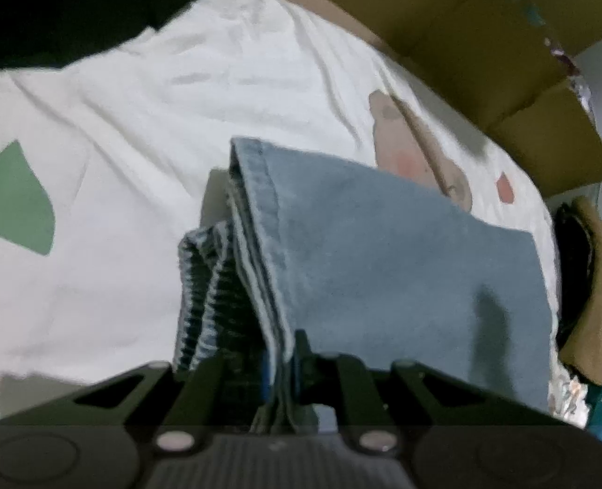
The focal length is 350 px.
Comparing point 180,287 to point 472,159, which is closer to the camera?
point 180,287

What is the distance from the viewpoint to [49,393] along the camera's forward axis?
147 millimetres

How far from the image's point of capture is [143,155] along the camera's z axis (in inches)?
8.64

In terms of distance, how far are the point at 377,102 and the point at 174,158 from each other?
0.262m

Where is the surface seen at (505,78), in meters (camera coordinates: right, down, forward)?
(0.361, -0.292, 0.481)

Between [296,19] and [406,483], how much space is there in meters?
0.462

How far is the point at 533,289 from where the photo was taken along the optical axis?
39.2cm

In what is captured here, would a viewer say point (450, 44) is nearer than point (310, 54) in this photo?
No

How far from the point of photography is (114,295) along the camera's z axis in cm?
18.6

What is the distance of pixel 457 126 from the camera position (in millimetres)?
464

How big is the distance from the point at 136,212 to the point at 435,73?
555 mm

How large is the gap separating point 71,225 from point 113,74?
0.427 ft

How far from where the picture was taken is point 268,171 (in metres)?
0.187

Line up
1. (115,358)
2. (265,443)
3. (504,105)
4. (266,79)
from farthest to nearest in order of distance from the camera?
(504,105)
(266,79)
(115,358)
(265,443)

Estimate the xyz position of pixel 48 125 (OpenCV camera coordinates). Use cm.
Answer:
(-17.4, -8.6, 18.5)

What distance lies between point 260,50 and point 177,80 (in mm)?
108

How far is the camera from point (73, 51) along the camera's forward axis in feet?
0.666

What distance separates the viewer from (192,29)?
272mm

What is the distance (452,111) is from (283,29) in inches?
11.24

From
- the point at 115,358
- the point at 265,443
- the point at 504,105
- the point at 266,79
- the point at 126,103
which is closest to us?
the point at 265,443

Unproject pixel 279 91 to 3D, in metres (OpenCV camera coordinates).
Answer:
(-0.019, -0.147, 0.311)

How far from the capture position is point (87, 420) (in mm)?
59

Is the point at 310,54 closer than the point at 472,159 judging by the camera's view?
Yes
